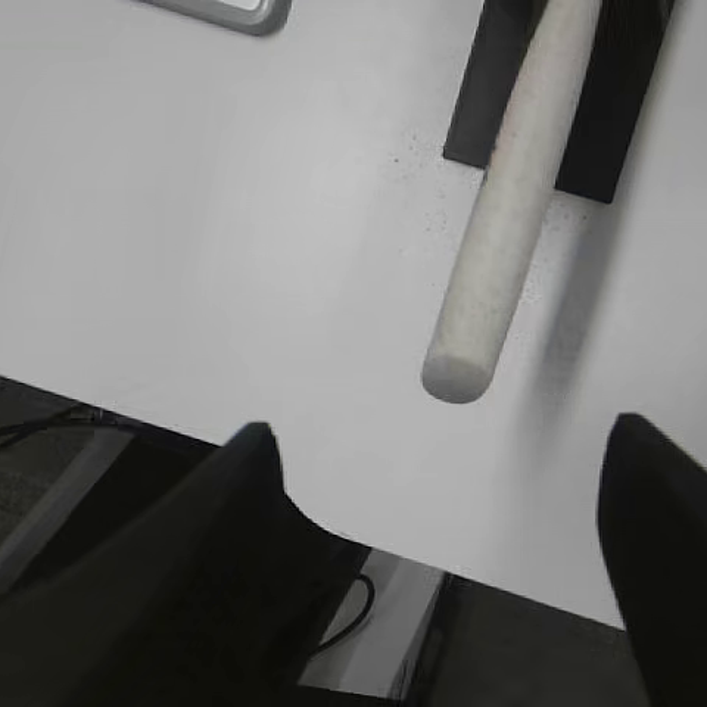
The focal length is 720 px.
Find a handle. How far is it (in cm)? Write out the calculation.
Position in the image: (485, 287)
Endpoints: (482, 188), (545, 208)
Apparent size = √((545 - 482)² + (208 - 188)²) = 66 px
True size ≈ 1.7 cm
Distance from the camera = focal length · true size / apparent size = 720 · 1.7 / 66 = 18.5 cm
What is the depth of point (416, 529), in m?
0.344
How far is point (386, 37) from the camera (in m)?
0.325
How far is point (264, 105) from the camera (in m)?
0.333
